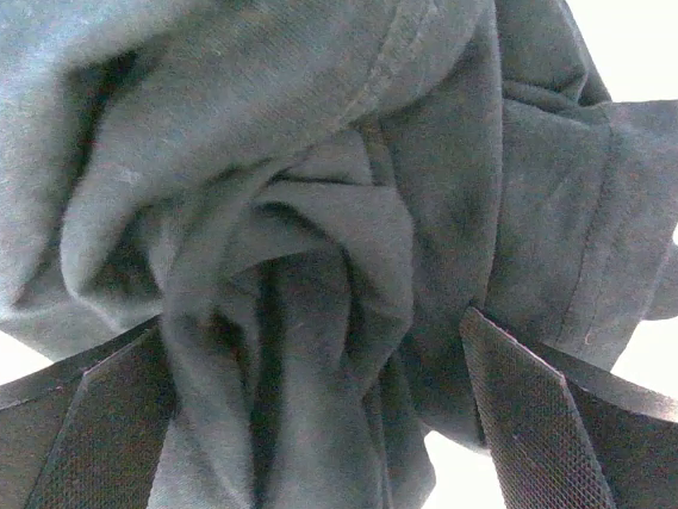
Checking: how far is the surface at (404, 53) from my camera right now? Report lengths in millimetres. ~89 millimetres
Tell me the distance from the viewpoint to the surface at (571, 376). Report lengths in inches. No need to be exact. ~4 inches
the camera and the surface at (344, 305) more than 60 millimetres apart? yes
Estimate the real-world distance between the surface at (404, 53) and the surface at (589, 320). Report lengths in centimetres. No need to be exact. ~9 centimetres
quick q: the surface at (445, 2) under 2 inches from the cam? no
